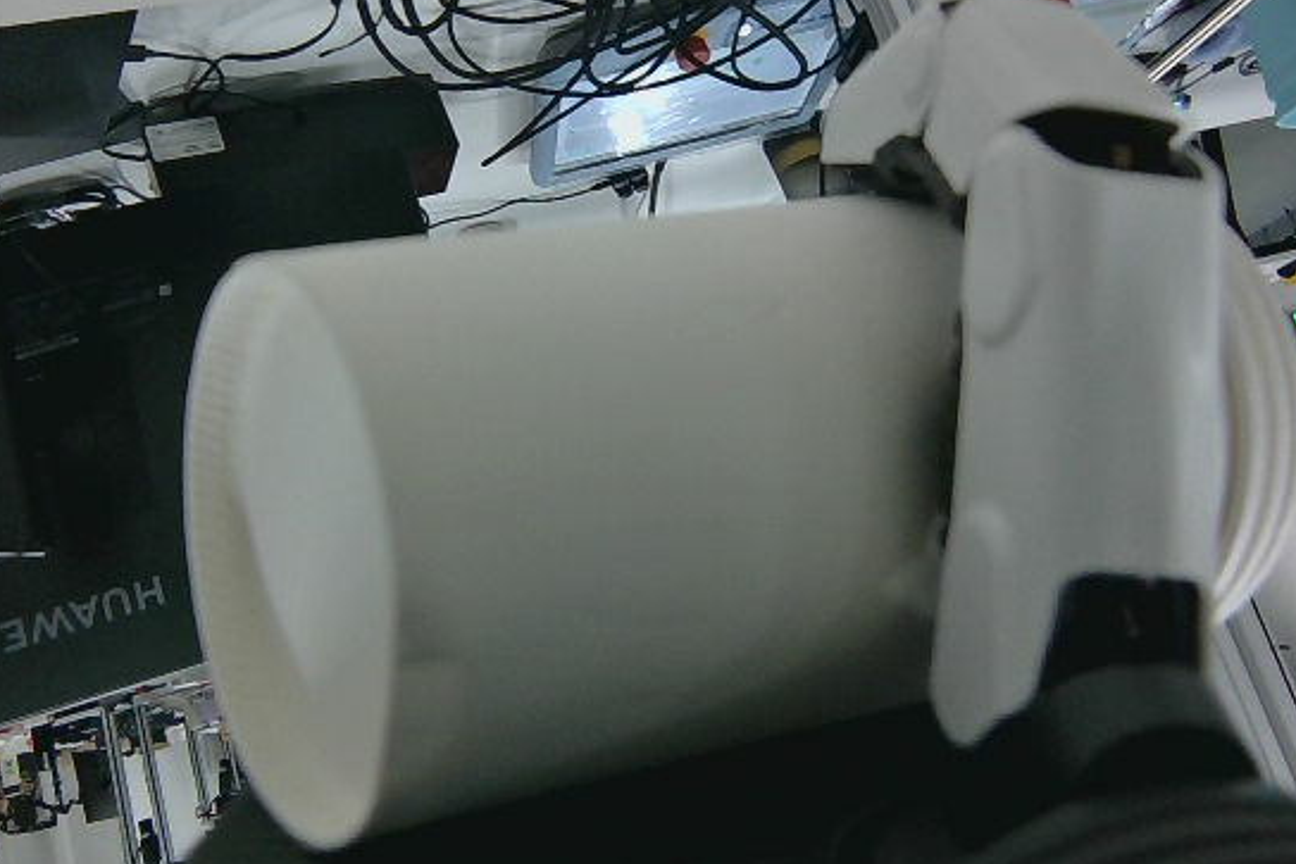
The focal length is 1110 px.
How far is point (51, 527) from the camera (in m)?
0.637
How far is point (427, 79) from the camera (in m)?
0.882
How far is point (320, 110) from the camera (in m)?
0.859
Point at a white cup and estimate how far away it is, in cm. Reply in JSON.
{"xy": [561, 505], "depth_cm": 10.3}
